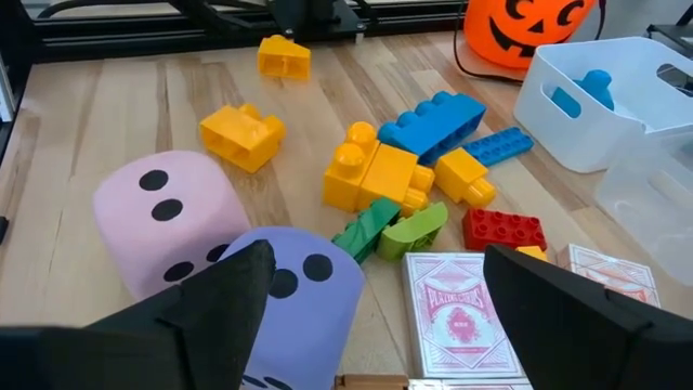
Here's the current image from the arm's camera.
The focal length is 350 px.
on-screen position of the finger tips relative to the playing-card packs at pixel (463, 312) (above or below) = above
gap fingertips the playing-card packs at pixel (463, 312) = 17 centimeters
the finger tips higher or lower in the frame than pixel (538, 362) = higher
